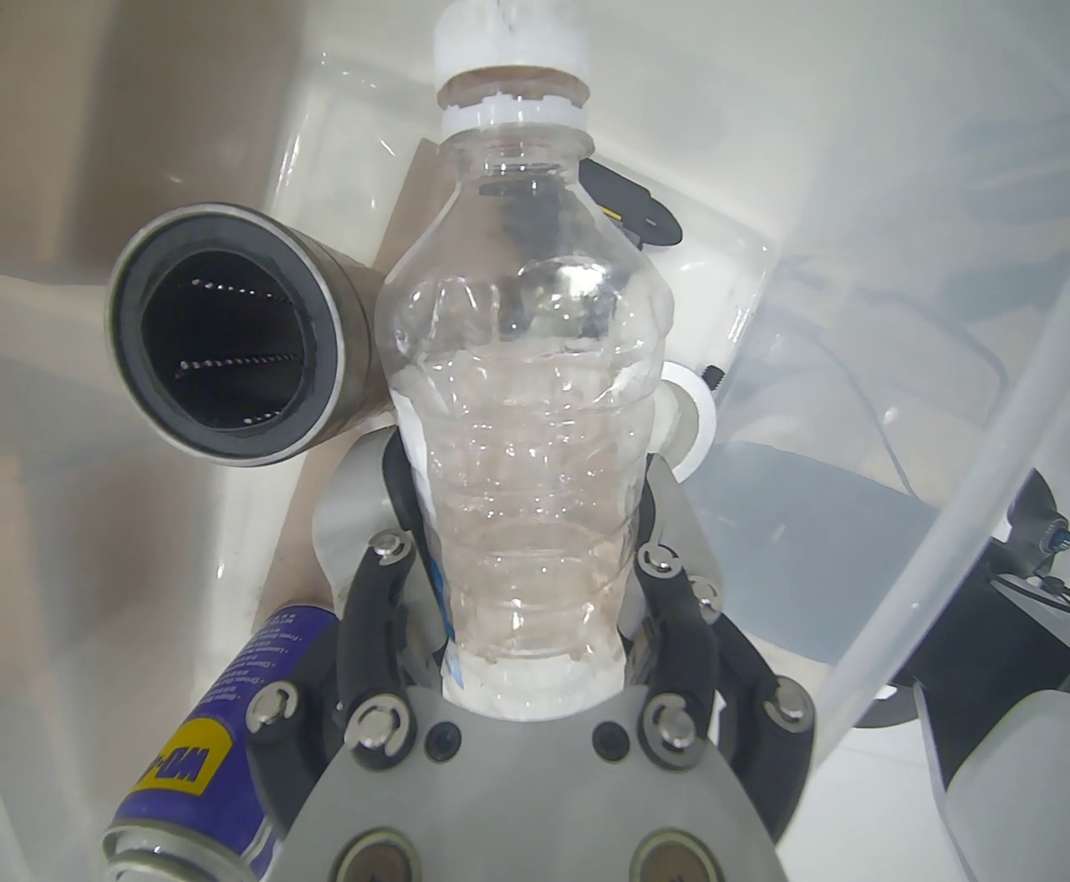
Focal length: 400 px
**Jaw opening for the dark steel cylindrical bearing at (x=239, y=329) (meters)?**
~0.053 m.

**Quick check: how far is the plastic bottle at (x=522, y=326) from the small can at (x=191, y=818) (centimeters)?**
~14.6 cm.

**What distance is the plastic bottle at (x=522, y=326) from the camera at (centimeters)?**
~7.5 cm.

